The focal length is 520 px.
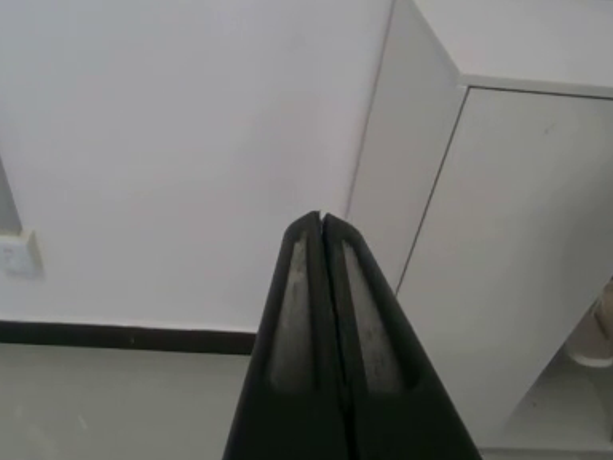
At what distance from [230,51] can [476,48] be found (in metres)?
0.363

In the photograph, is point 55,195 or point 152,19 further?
point 55,195

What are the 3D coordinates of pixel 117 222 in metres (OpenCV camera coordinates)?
(-0.340, -0.013, 0.896)

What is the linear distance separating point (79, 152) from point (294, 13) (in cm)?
39.8

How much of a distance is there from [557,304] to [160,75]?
2.072ft

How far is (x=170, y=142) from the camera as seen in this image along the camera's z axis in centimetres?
81.0

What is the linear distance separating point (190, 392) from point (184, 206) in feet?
1.360

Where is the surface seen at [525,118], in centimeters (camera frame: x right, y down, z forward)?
(20.3, -10.3, 49.5)

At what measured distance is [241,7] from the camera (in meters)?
0.703

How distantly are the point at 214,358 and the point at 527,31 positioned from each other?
855 millimetres

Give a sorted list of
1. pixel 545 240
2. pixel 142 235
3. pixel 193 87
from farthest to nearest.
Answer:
pixel 142 235 → pixel 193 87 → pixel 545 240

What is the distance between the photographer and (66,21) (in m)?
0.687

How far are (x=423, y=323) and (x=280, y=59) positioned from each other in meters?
0.420

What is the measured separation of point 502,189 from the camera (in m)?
0.546

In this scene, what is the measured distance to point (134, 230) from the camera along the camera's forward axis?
0.910 m

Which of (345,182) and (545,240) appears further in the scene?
(345,182)

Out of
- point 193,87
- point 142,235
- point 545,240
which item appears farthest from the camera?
point 142,235

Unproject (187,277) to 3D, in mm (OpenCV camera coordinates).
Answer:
(-237, 92, 992)

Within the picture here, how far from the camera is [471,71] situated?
463 mm

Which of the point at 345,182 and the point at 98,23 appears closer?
the point at 98,23

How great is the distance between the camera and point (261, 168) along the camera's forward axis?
0.853 meters

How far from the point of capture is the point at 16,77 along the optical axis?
0.724 m

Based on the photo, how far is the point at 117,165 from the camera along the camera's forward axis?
0.825m
